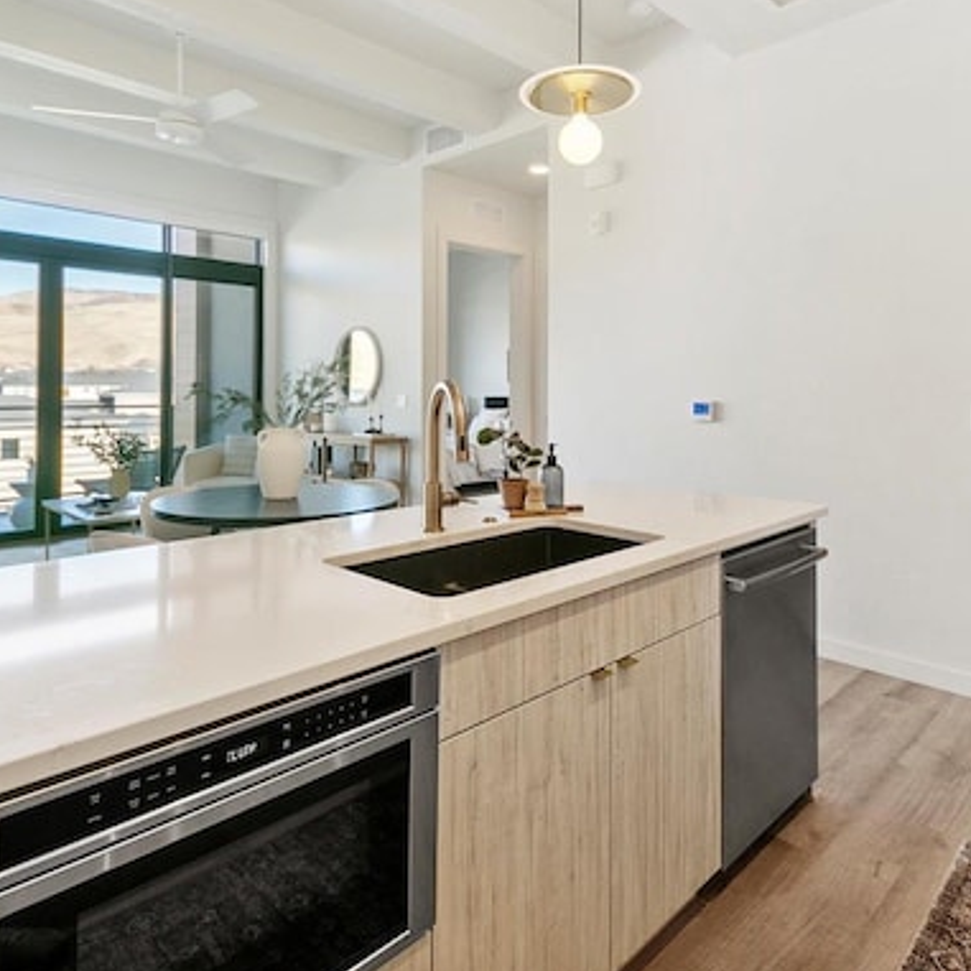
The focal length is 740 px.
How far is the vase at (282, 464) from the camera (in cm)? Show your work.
Opposite edges: (282, 426), (282, 501)
Real size ≈ 34.4 cm
Size in pixels = 501 - 426 = 75 px
Distance = focal length * real size / size in pixels = 740 * 34.4 / 75 = 339.4 cm
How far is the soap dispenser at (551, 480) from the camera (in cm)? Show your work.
Opposite edges: (552, 442), (553, 510)
Real size ≈ 19.1 cm
Size in pixels = sqrt((553 - 552)^2 + (510 - 442)^2) = 68 px
Distance = focal length * real size / size in pixels = 740 * 19.1 / 68 = 207.9 cm
